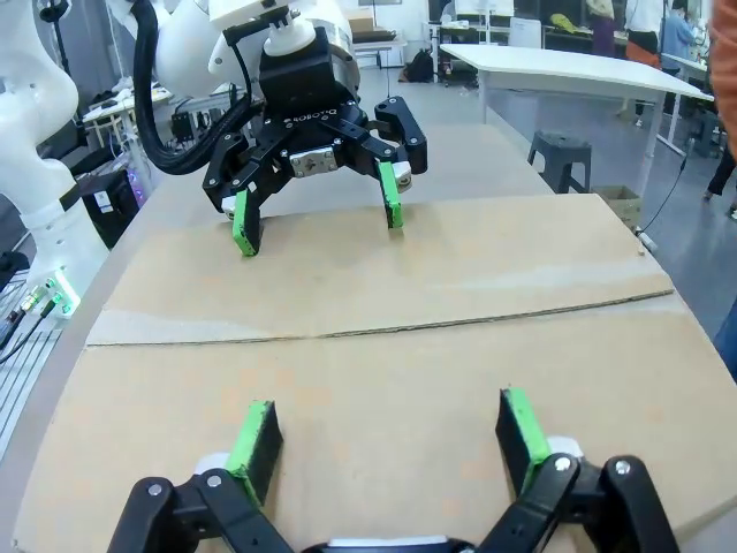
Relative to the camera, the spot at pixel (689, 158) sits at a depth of 265.7 cm.
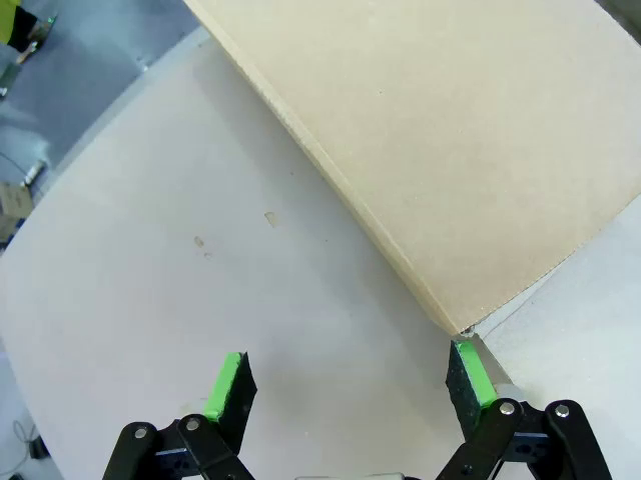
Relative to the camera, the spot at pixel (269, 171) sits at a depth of 26.1 cm.
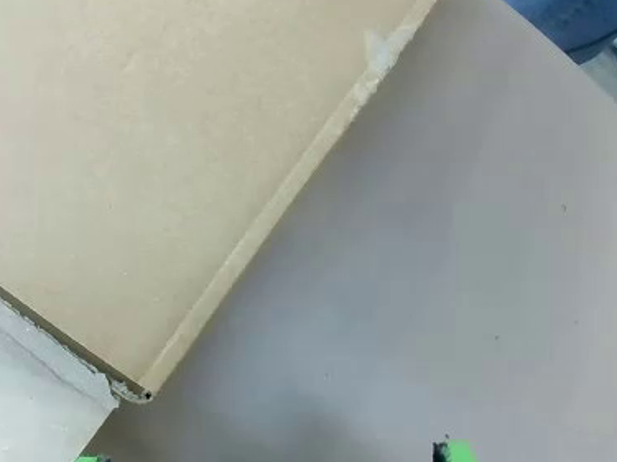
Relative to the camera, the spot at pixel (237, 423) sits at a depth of 23.9 cm.
